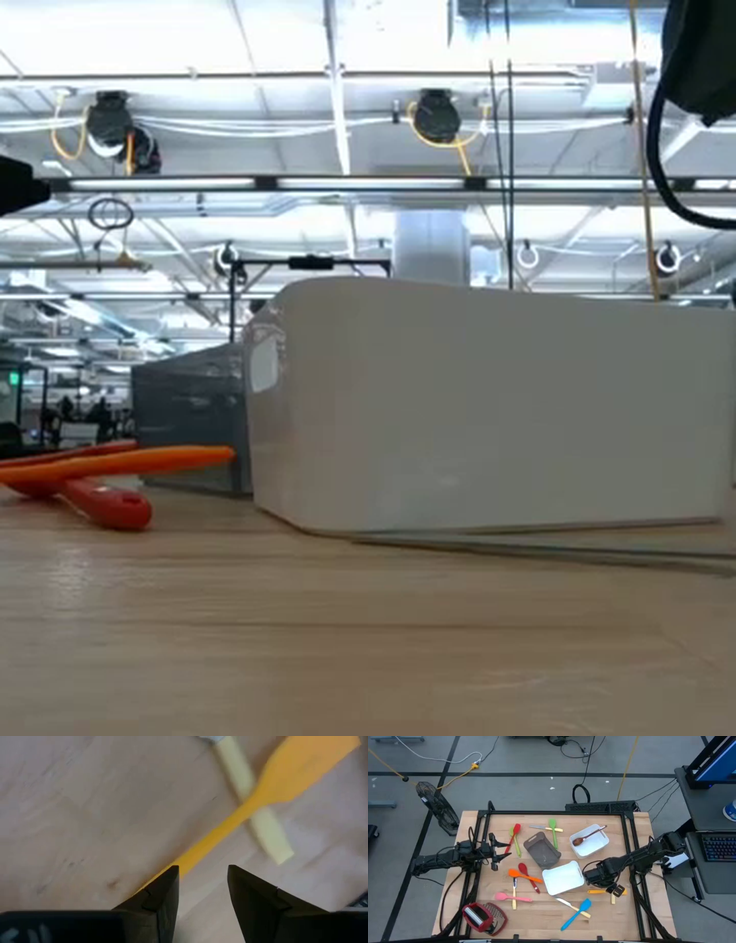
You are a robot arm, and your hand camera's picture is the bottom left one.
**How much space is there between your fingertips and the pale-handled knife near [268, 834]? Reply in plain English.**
The pale-handled knife near [268, 834] is located 3.1 inches from the end effector's fingertips.

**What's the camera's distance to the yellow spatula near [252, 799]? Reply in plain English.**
The estimated depth of the yellow spatula near [252, 799] from the camera is 5.4 inches.

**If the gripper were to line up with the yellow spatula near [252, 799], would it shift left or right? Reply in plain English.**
To reach the yellow spatula near [252, 799], the hand has to go right.

